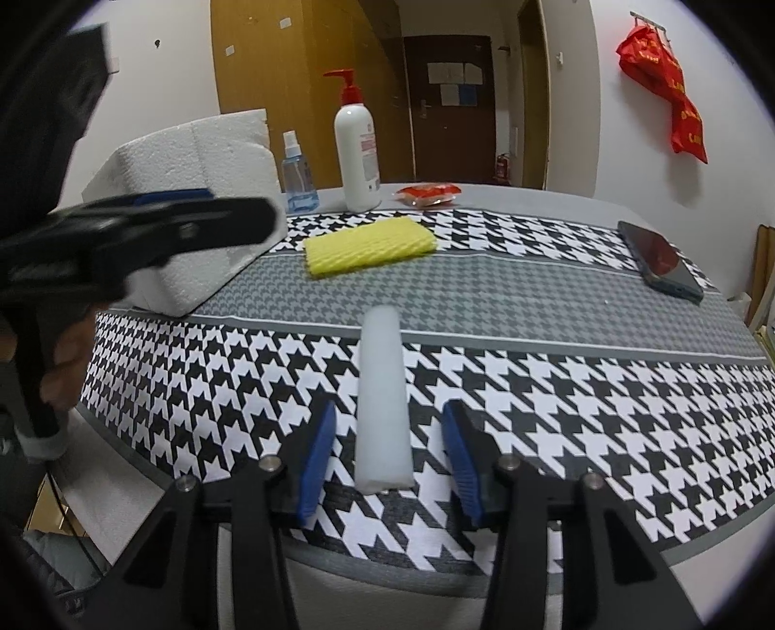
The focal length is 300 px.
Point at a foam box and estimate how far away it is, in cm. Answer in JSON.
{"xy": [222, 154], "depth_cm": 20.5}
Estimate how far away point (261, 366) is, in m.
0.17
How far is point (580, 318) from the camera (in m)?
0.17
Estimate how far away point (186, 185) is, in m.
0.18
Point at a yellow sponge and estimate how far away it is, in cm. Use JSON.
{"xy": [396, 239], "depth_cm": 24.7}
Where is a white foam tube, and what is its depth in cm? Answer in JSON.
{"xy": [383, 443], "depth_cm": 11.1}
